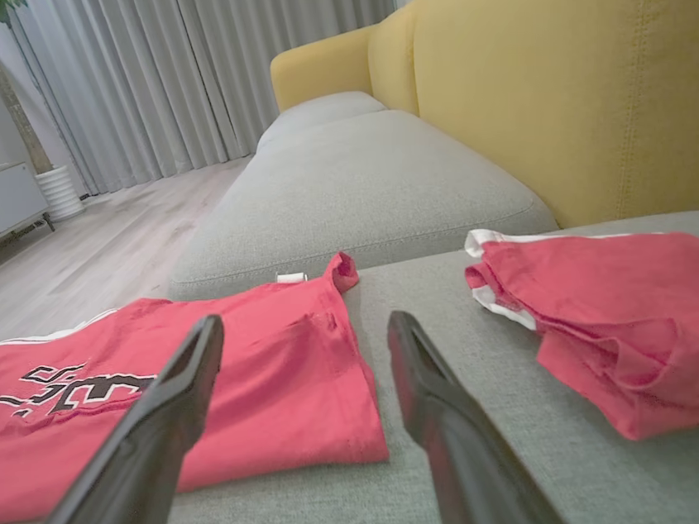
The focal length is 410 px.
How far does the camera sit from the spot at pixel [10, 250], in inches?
Around 94.6 inches
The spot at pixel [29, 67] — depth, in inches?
Around 122.4 inches
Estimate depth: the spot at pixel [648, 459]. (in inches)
Around 6.6 inches
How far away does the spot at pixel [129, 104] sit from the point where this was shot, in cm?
Around 330.5 centimeters
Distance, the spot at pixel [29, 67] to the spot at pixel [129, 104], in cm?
Around 84.8 centimeters
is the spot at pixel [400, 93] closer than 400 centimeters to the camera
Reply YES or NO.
YES
